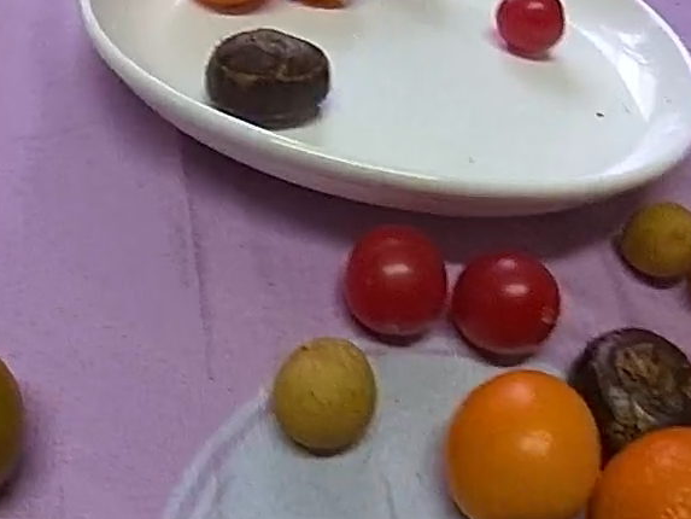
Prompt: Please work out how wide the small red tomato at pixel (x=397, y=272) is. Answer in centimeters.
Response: 2.8

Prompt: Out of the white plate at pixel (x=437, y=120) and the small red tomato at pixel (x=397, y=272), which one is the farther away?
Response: white plate

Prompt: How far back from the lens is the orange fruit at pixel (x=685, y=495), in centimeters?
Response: 14.6

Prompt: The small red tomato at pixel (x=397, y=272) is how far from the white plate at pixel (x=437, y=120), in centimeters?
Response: 9.7

